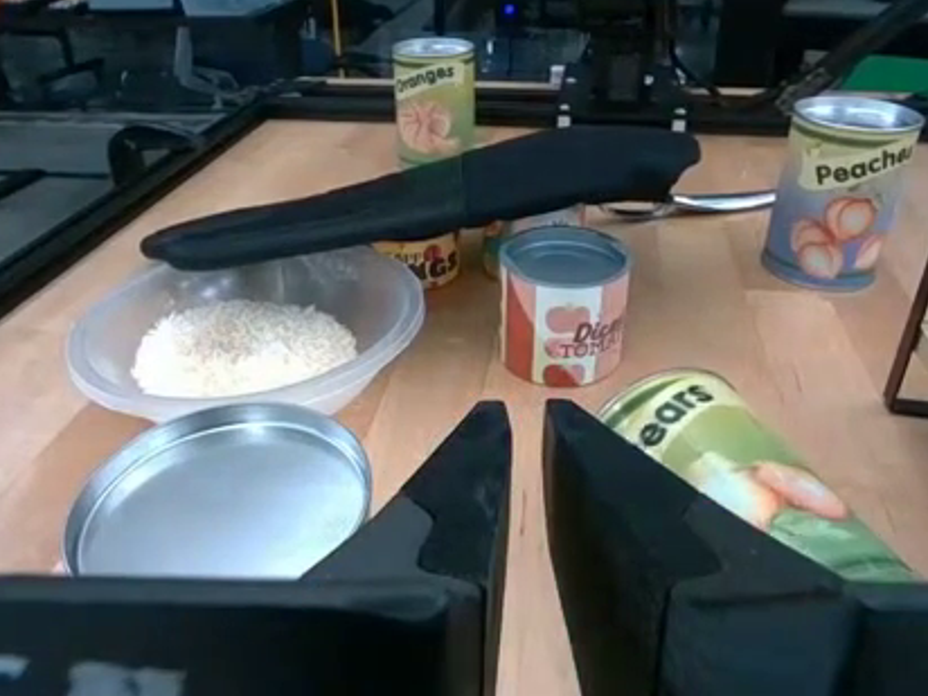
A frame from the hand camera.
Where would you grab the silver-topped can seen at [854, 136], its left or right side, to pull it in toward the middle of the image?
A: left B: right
A: left
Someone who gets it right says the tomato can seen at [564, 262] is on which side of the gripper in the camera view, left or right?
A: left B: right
B: right
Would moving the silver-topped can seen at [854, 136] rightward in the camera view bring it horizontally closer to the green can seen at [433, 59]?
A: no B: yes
A: no
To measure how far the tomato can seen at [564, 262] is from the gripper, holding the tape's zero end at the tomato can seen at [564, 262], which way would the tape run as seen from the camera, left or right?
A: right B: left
B: left
